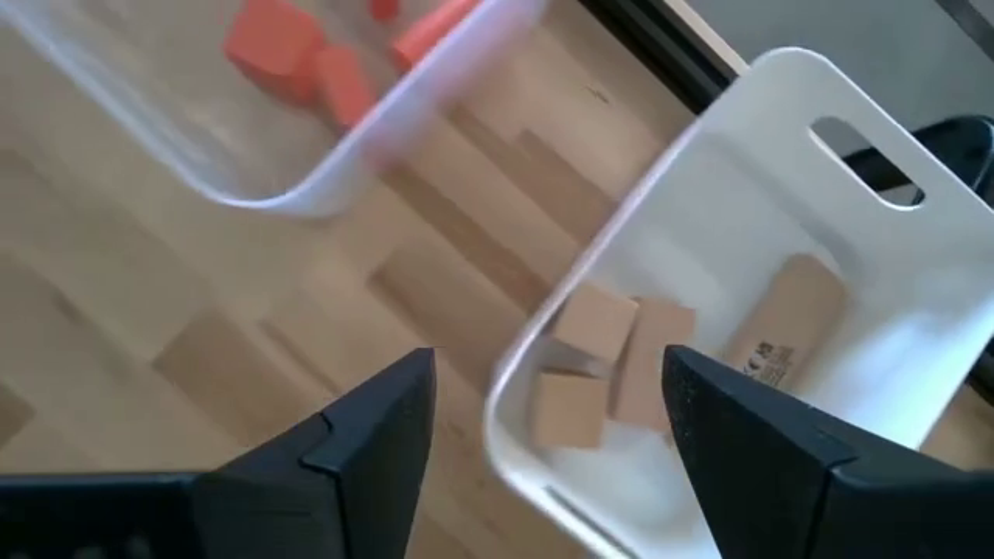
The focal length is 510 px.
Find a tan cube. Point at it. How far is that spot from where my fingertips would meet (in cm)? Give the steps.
Where the fingertips would meet: pixel (554, 367), depth ~ 10.9 cm
Tan cube: pixel (570, 393), depth ~ 22.1 cm
Forward = object depth - fingertip depth = 22.1 - 10.9 = 11.2 cm
Right of the fingertips ~ 1.8 cm
Down from the fingertips ~ 3.1 cm
Total distance = sqrt(forward**2 + right**2 + down**2) = sqrt(11.2**2 + 1.8**2 + 3.1**2) = 11.8 cm
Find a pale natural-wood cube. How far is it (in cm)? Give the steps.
Position in the image: (663, 319)
Edge pixels: (638, 424), (667, 300)
Size in the image = sqrt((667 - 638)**2 + (424 - 300)**2) = 127 px
Actual size ~ 6.2 cm
Distance from the camera = focal length * actual size / size in the image = 510 * 6.2 / 127 = 24.9 cm
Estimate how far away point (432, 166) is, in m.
0.25
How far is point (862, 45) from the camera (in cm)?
133.6
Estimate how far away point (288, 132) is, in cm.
24.3
